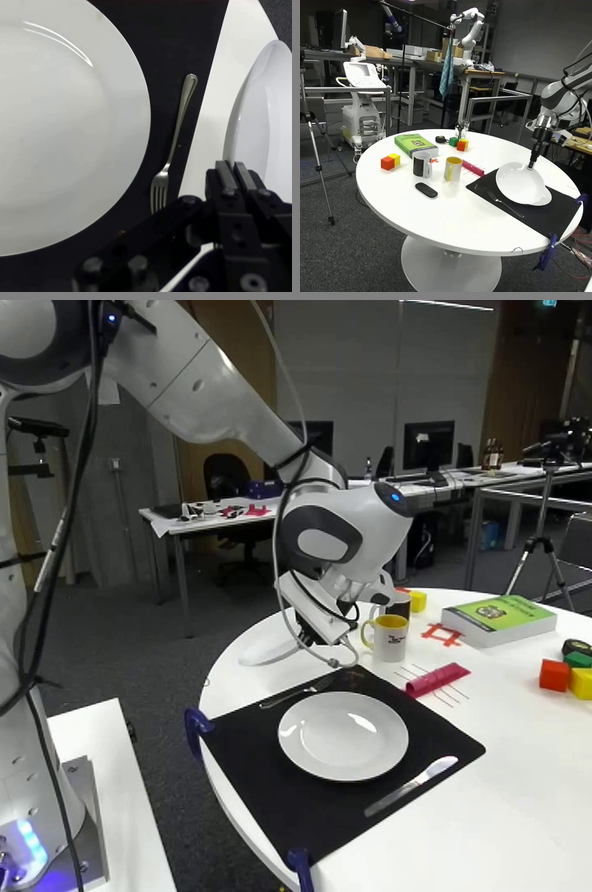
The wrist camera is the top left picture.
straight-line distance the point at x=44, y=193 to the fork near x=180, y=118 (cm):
17.0
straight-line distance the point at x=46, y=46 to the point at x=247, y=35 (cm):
24.4
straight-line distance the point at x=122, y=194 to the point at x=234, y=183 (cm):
18.8
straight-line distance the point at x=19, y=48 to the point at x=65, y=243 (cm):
21.0
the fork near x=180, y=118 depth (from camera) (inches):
13.2
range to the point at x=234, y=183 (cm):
13.7
